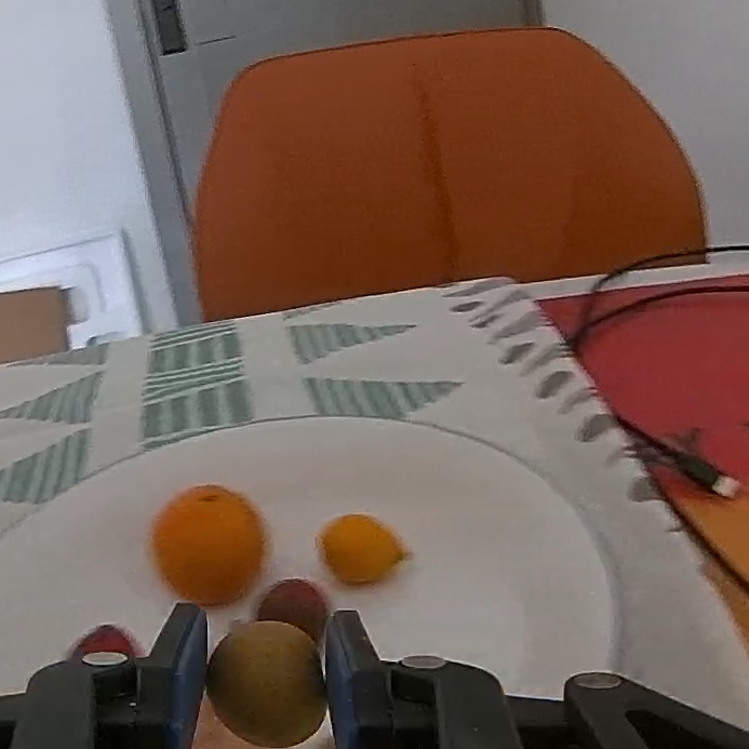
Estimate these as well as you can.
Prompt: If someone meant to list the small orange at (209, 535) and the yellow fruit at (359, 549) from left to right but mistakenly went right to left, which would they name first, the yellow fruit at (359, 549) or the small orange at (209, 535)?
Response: the yellow fruit

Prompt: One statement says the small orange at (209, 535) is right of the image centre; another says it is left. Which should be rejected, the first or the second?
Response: the first

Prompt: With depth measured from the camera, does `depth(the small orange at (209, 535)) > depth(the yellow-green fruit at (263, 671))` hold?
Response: yes

